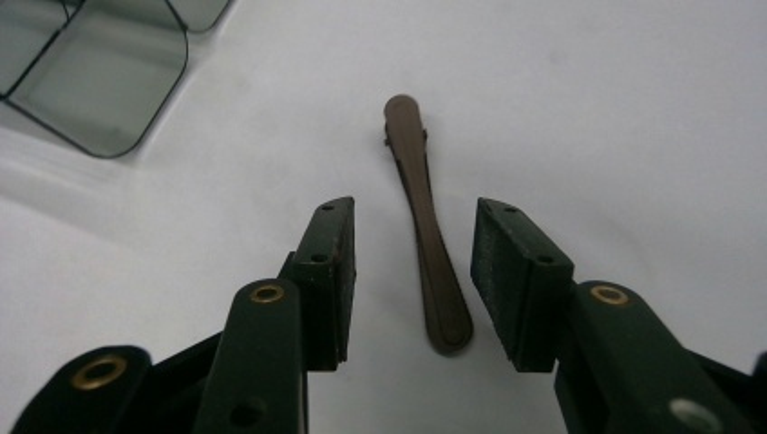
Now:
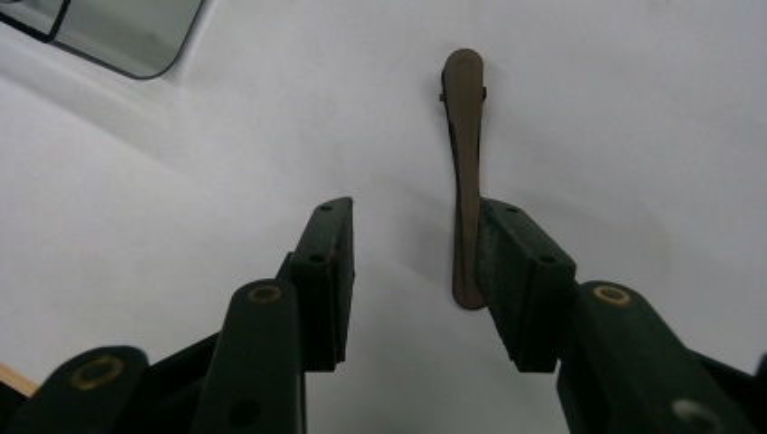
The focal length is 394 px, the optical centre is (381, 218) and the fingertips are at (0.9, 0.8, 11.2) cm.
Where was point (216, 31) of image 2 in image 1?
[176, 120]
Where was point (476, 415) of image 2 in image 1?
out of view
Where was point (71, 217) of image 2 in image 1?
out of view
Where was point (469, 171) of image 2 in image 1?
[423, 199]
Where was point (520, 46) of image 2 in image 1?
[451, 97]
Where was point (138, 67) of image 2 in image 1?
[97, 148]
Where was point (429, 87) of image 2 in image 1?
[375, 140]
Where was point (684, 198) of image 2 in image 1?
[639, 202]
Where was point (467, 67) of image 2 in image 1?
[404, 110]
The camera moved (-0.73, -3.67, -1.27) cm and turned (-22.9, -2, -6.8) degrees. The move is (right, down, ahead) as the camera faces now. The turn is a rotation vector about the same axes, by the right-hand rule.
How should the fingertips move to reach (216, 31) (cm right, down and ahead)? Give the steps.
Same point in image 1: (176, 120)
Lens distortion: small
Without the rotation = (176, 120) rotated by (22.9, 2, 6.8) degrees = (176, -104)
Parallax in y = -104 - 31 = -135 px
Pixels from centre = -104 - 218 = -322 px
Depth = (focal length * move down - pixels from centre * move ahead) / parallax = (394 * (-3.67) - (-322) * (-1.27)) / (-135) = (-1445.98 - 408.94) / (-135) = -1854.92 / (-135) = 13.7 cm
Right of the camera = (x - centre x) * depth / focal length = (216 - 381) * 13.7 / 394 = -5.7 cm
Down from the camera = (y - centre y) * depth / focal length = (31 - 218) * 13.7 / 394 = -6.5 cm
Offset = (right, down, depth) - fingertips = (-5.7, -6.5, 13.7) - (0.9, 0.8, 11.2) = (-6.6, -7.3, 2.5) cm
Between the fingers? no
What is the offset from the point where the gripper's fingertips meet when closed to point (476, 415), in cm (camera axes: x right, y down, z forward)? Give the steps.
Same point in image 1: out of view, so can't triangulate
Estimated depth ~ 13.6 cm
Right of the camera = (x - centre x) * depth / focal length = (476 - 381) * 13.6 / 394 = 3.3 cm
Down from the camera = (y - centre y) * depth / focal length = (415 - 218) * 13.6 / 394 = 6.8 cm
Offset = (right, down, depth) - fingertips = (3.3, 6.8, 13.6) - (0.9, 0.8, 11.2) = (2.4, 6.0, 2.4) cm
Between the fingers? no
